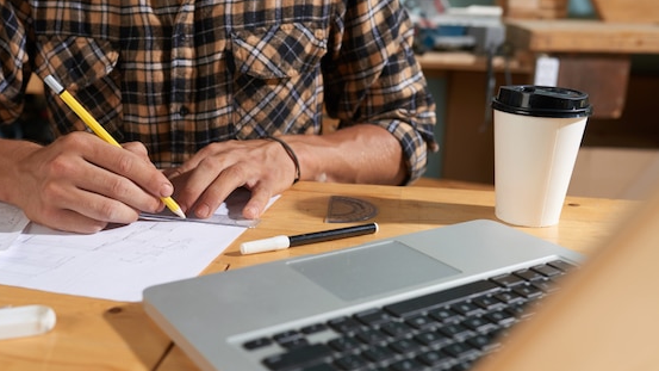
| the white cup at <535, 150> - width | 8 cm |
| the white cup at <535, 150> estimated length | 13 cm |
| the yellow pencil at <98, 129> maximum length | 19 cm |
| proximity winner the black marker at <306, 239> vs the laptop keyboard at <402, 348> | the laptop keyboard |
| length estimate for the black marker at <306, 239> | 12 cm |
| shallower of the white cup at <535, 150> and the white eraser at <18, 322> | the white eraser |
